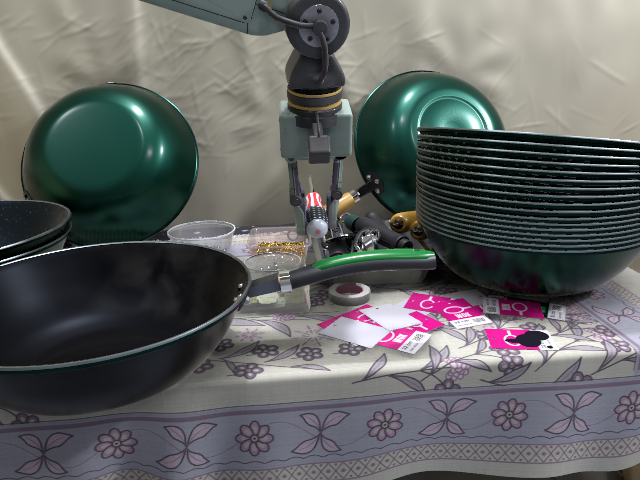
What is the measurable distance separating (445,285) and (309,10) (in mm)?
423

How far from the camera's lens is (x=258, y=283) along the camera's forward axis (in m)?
0.593

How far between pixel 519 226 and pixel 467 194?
73mm

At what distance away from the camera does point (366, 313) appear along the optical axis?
709mm

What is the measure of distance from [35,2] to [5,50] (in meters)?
0.104

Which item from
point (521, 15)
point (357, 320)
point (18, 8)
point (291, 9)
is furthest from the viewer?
point (521, 15)

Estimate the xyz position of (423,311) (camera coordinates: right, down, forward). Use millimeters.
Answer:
(132, 91, 719)

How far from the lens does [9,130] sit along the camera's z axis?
1079mm

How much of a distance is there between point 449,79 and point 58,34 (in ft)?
2.386

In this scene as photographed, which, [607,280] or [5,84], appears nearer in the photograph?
[607,280]

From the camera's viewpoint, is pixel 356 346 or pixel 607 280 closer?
pixel 356 346

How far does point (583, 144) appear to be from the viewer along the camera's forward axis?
623 millimetres

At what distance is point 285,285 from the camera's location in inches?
23.19

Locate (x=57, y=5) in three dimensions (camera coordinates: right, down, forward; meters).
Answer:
(-0.478, -0.427, 1.028)

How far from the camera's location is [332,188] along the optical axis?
720 mm

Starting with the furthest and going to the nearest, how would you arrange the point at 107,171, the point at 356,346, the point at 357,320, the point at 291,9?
1. the point at 107,171
2. the point at 357,320
3. the point at 356,346
4. the point at 291,9

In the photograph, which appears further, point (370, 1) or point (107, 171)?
point (370, 1)

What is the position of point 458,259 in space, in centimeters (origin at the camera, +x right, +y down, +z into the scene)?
(18.3, 2.6, 74.8)

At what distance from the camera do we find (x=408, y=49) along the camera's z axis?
1116mm

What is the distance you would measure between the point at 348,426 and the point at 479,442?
0.154 m

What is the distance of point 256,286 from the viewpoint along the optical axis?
0.590 meters

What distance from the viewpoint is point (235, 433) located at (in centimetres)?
59.3

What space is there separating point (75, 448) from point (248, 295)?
0.759 feet
